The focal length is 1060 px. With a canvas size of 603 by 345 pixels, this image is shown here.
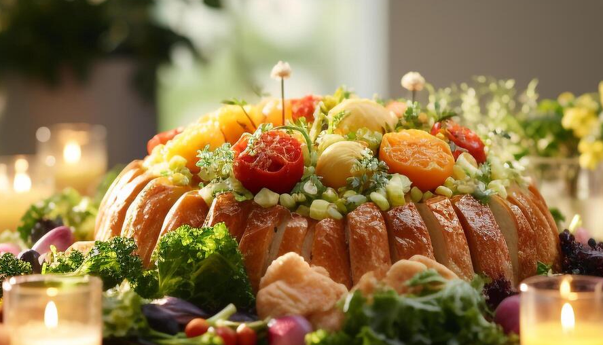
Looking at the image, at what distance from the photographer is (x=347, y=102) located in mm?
2485

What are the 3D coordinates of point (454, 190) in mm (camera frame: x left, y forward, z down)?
(-344, 2361, 40)

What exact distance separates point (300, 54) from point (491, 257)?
21.6 ft

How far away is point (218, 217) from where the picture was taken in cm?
226

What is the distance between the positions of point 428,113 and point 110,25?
136 inches

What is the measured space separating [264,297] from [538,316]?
1.81ft

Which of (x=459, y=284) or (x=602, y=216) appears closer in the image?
(x=459, y=284)

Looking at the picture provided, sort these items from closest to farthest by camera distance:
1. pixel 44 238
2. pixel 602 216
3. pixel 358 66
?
pixel 44 238 → pixel 602 216 → pixel 358 66

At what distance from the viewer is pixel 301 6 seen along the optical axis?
8.71 metres

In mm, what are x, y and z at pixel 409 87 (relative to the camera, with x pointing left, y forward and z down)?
(-262, 2570, -207)

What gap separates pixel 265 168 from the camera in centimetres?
221

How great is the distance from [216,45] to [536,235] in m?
6.11

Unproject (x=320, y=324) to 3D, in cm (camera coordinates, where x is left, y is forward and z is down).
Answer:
(-3, 193, 28)

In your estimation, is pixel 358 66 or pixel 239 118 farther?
pixel 358 66

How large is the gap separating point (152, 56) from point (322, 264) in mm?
3774

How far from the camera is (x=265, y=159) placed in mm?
2215

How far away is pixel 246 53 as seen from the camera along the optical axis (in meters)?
8.72

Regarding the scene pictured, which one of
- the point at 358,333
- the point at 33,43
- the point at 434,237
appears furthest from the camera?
the point at 33,43

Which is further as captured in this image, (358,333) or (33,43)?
(33,43)

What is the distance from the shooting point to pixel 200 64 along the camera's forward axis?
597cm

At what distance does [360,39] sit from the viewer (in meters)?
8.69

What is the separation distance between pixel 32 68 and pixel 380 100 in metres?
3.37

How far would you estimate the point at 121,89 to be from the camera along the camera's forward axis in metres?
5.69
